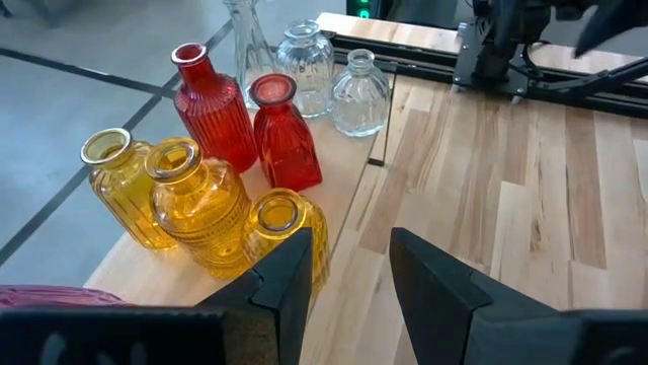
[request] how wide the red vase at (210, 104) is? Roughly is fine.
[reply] 6 cm
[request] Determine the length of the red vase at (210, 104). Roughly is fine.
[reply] 13 cm
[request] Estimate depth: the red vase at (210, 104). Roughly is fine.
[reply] 28 cm
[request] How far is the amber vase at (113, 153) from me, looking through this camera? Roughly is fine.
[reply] 23 cm
